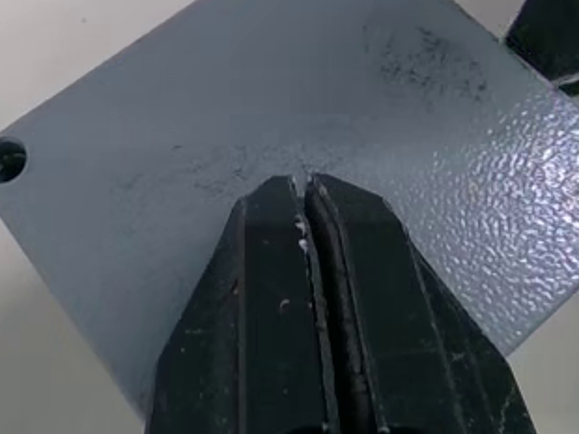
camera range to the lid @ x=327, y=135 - 115mm
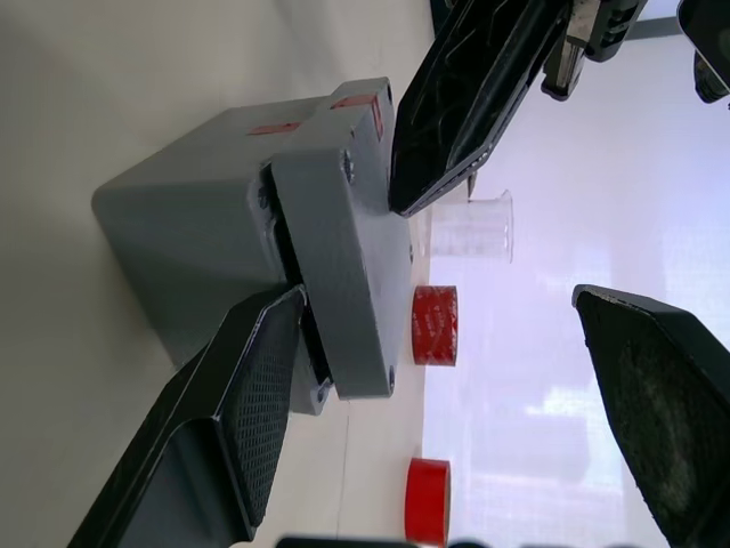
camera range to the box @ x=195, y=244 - 98mm
